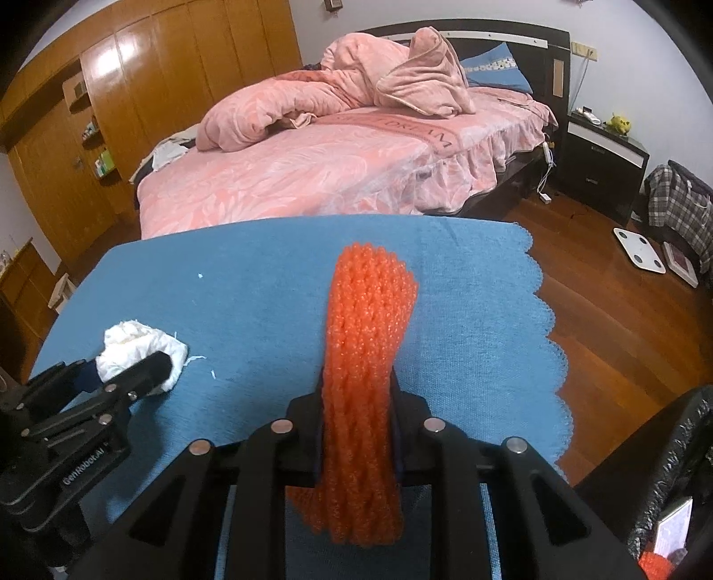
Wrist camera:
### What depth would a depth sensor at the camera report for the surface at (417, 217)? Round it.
Roughly 21 cm.

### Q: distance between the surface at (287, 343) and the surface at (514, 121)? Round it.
Roughly 115 cm.

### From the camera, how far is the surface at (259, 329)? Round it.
Roughly 16 cm.

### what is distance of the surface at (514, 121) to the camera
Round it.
Roughly 75 cm.

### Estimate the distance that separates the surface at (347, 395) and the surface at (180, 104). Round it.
Roughly 310 cm.

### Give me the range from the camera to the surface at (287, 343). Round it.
Roughly 15 cm.

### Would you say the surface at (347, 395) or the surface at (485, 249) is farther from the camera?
The surface at (485, 249).

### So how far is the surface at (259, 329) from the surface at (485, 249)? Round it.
Roughly 16 cm.

